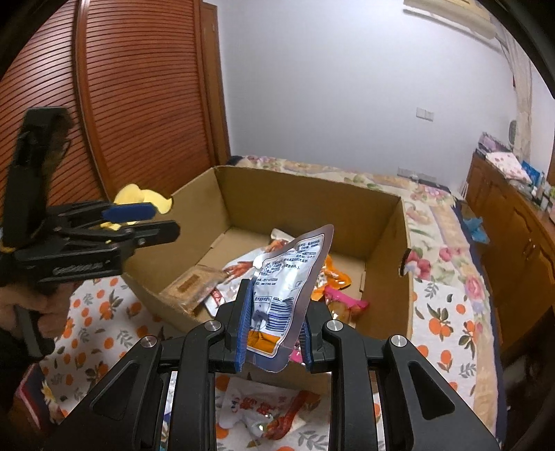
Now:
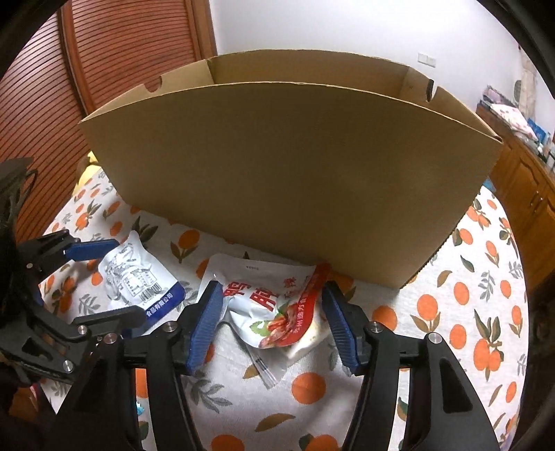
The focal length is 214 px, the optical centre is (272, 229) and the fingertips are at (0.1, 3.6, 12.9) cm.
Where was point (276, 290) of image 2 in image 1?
[273, 404]
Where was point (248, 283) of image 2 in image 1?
[256, 398]
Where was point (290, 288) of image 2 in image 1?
[282, 403]
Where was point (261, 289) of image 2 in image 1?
[263, 404]
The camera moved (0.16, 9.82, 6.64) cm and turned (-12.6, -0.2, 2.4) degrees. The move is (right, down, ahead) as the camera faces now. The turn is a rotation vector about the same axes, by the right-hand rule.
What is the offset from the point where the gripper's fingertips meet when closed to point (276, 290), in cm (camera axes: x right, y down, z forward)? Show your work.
Match in image 1: (273, 404)
Lens distortion: too large to triangulate
Depth by eye ≈ 13.1 cm
Right of the camera = (x - centre x) · depth / focal length = (276 - 272) · 13.1 / 214 = 0.2 cm
Down from the camera = (y - centre y) · depth / focal length = (290 - 229) · 13.1 / 214 = 3.7 cm
Offset = (right, down, depth) - fingertips = (0.2, 3.7, 13.1) - (0.1, 3.6, 12.9) = (0.1, 0.1, 0.2) cm
Between the fingers? yes
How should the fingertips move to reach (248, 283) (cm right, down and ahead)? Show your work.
Match in image 1: (256, 398)
Lens distortion: too large to triangulate
Depth by eye ≈ 13.7 cm
Right of the camera = (x - centre x) · depth / focal length = (248 - 272) · 13.7 / 214 = -1.5 cm
Down from the camera = (y - centre y) · depth / focal length = (283 - 229) · 13.7 / 214 = 3.5 cm
Offset = (right, down, depth) - fingertips = (-1.5, 3.5, 13.7) - (0.1, 3.6, 12.9) = (-1.6, -0.1, 0.8) cm
Between the fingers? maybe
